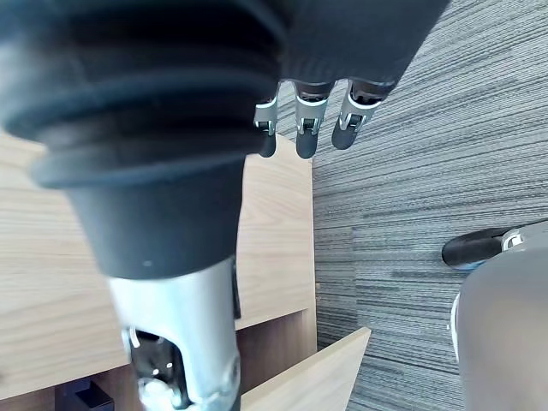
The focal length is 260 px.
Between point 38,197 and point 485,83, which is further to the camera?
point 485,83

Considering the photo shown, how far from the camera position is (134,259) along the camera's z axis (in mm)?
61

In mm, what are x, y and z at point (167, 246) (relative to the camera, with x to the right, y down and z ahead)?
(-23, 7, 60)

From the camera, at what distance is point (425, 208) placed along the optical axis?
572 mm

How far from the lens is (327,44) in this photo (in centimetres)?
7.3

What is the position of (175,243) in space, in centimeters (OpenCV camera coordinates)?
(-2.1, 0.6, 6.0)

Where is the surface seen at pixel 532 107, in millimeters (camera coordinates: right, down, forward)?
(494, -201, 464)

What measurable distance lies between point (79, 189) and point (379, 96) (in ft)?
0.418

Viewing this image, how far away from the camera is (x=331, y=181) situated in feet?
2.406

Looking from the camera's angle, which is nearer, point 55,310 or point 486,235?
point 55,310

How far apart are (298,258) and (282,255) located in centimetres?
7.0

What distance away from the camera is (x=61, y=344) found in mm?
286

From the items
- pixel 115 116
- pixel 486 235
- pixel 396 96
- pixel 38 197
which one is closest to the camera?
pixel 115 116

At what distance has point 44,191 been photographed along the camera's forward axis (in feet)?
0.951

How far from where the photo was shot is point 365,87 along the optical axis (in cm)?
11.8

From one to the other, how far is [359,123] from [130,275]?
0.150 m

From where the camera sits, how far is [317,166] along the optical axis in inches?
30.41

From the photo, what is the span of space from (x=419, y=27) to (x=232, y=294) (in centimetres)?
8.6

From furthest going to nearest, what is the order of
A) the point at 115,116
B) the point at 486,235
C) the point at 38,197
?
the point at 486,235 → the point at 38,197 → the point at 115,116

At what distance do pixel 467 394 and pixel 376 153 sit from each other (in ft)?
1.862

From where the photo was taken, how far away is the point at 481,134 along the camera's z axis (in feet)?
1.687

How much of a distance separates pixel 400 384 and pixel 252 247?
45.1 cm

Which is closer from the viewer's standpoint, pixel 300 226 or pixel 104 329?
pixel 104 329
